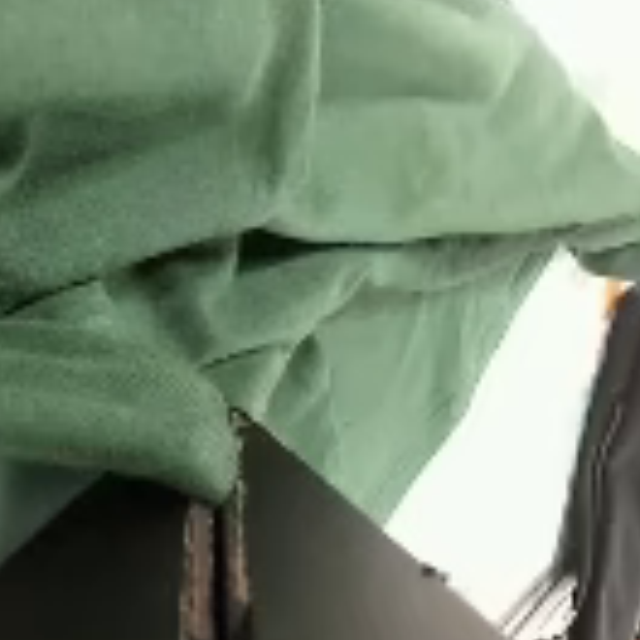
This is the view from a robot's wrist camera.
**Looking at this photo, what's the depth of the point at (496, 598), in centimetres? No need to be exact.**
I'd estimate 69 cm.

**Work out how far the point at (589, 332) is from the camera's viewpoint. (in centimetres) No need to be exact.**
Maybe 71 cm.

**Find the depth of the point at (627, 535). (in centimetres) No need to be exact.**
Maybe 83 cm.

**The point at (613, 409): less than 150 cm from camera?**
yes

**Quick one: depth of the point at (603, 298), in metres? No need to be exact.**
Roughly 0.71 m from the viewpoint.

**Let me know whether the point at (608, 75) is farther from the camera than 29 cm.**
yes

